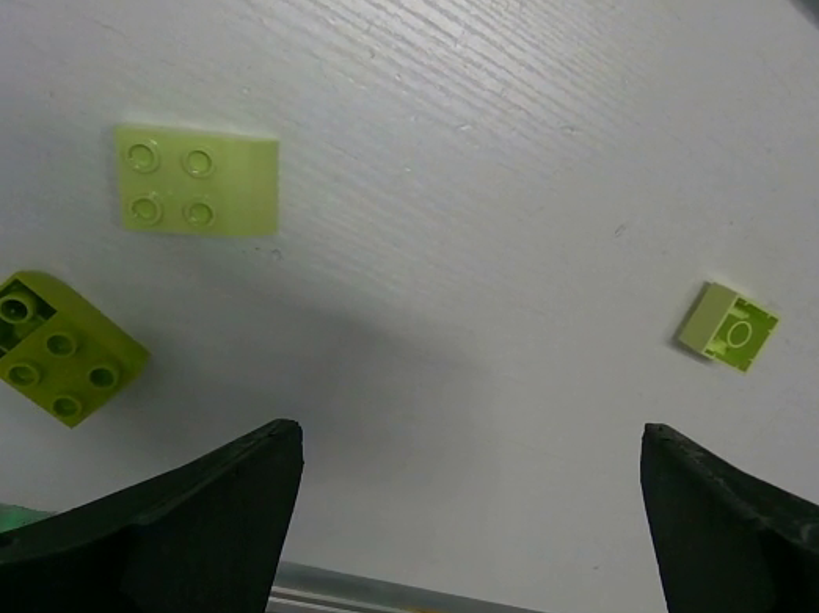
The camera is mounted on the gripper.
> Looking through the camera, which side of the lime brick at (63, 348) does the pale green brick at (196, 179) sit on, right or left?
right
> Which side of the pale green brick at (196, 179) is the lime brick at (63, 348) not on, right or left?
right
